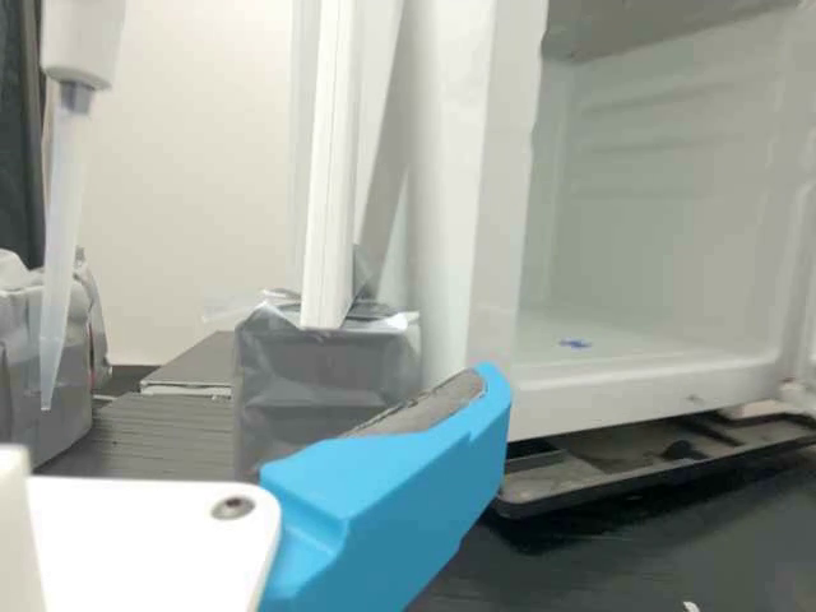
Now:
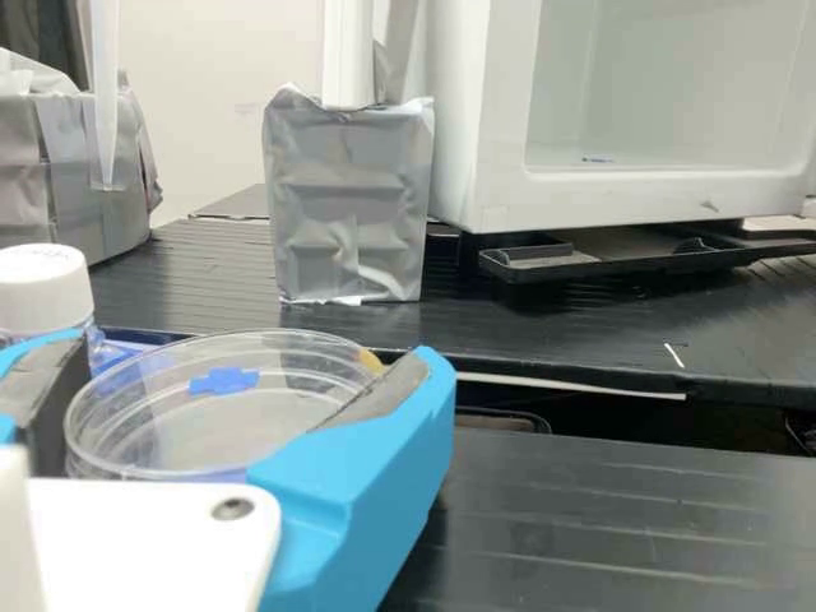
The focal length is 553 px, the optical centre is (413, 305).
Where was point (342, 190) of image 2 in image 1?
[317, 410]
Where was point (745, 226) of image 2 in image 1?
[732, 414]
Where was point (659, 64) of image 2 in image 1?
[623, 238]
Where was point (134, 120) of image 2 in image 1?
[86, 303]
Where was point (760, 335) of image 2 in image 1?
[781, 580]
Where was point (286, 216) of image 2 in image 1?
[252, 439]
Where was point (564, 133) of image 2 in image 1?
[533, 292]
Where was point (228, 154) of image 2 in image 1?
[189, 293]
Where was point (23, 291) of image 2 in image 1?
out of view
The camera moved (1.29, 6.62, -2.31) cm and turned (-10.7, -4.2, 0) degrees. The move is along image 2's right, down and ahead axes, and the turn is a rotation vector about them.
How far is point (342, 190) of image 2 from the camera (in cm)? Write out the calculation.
Same point in image 1: (317, 410)
Lens distortion: small
Without the rotation = (317, 410) rotated by (10.7, 4.2, 0) degrees = (360, 305)
Disparity in y = 305 − 190 = 115 px
Pixels from centre = 305 − 305 = 0 px
Depth = (focal length × move down − pixels from centre × move ahead) ÷ disparity = (553 × 6.62 − 0 × (-2.31)) ÷ 115 = (3660.86 − 0) ÷ 115 = 3660.86 ÷ 115 = 31.8 cm
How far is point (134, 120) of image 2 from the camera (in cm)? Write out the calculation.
Same point in image 1: (86, 303)
Lens distortion: small
Without the rotation = (86, 303) rotated by (10.7, 4.2, 0) degrees = (133, 201)
Disparity in y = 201 − 120 = 81 px
Pixels from centre = 201 − 305 = -104 px
Depth = (focal length × move down − pixels from centre × move ahead) ÷ disparity = (553 × 6.62 − (-104) × (-2.31)) ÷ 81 = (3660.86 − 240.24) ÷ 81 = 3420.62 ÷ 81 = 42.2 cm
